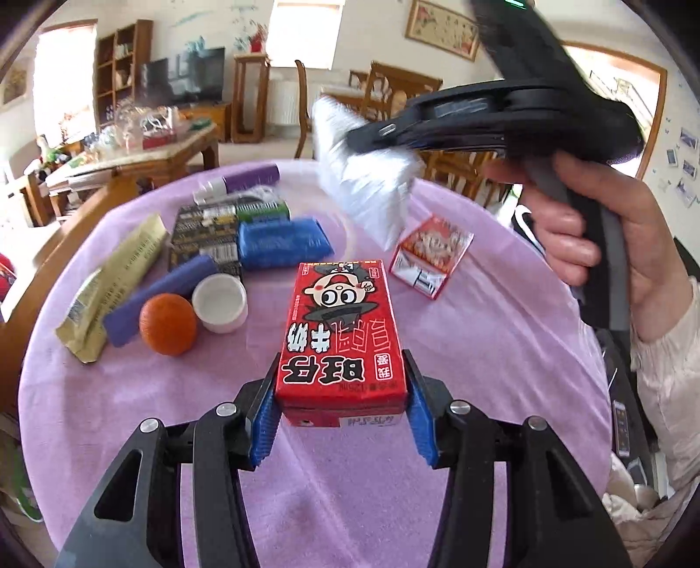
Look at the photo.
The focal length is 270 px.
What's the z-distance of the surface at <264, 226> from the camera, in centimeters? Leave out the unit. 20.8
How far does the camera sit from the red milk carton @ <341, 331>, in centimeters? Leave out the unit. 11.2
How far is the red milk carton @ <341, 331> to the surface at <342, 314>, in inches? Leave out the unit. 0.4
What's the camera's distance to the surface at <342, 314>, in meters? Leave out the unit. 0.120
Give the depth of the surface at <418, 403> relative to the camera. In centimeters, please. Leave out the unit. 8.4
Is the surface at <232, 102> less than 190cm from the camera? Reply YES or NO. NO
